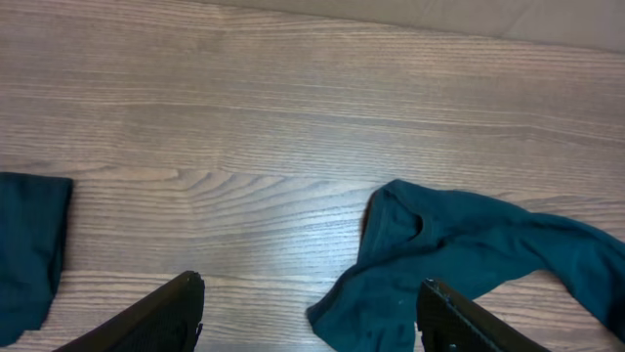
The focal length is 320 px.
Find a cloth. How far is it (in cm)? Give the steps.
Pixel: (35, 196)
Endpoints: (36, 176), (36, 329)
Size in pixels = 329 - 176 = 153 px
Real size ≈ 15.7 cm
Distance = focal length × real size / size in pixels = 320 × 15.7 / 153 = 32.8 cm
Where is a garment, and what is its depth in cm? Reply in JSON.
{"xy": [454, 236], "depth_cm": 39.2}
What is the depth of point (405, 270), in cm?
37.3
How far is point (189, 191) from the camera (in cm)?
38.7
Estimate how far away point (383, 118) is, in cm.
44.5
